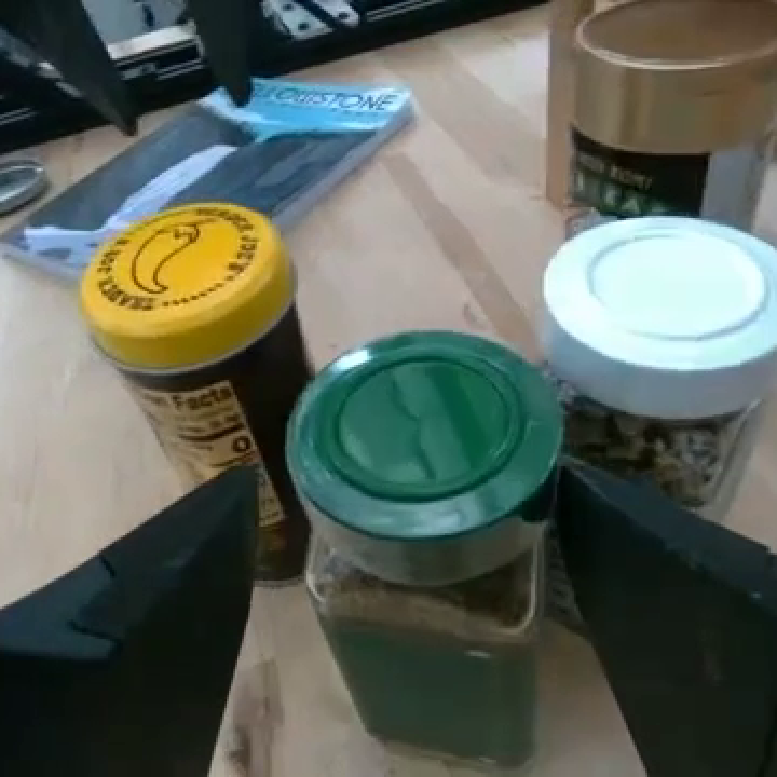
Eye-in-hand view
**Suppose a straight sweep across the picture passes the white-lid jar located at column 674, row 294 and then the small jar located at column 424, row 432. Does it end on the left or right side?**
left

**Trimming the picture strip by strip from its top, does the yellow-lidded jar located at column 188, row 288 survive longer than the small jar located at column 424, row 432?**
no

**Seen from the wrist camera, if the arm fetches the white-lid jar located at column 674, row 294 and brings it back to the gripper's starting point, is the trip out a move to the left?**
no

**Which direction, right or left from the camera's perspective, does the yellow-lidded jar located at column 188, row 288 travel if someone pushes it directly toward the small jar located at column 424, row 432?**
right

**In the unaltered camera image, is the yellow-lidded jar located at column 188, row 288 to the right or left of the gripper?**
left

